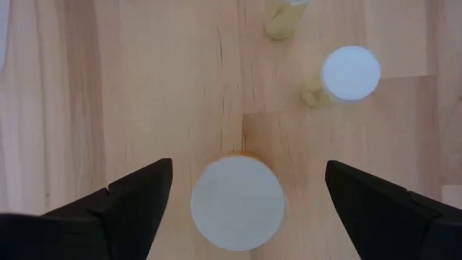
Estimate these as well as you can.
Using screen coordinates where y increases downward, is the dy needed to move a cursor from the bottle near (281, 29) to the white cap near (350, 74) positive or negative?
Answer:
positive
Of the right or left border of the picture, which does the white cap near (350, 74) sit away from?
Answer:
left
